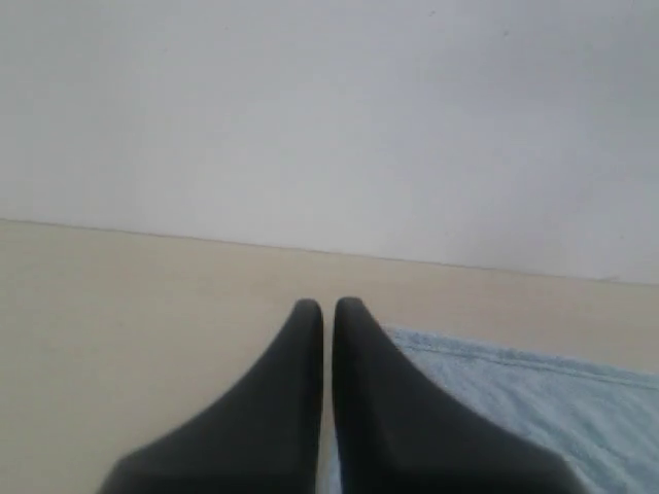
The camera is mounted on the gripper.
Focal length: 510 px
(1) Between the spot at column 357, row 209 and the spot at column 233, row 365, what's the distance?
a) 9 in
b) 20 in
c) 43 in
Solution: a
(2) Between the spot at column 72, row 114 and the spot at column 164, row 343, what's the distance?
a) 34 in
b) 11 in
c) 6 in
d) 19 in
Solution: b
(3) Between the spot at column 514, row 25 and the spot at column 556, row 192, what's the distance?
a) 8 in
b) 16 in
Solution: a
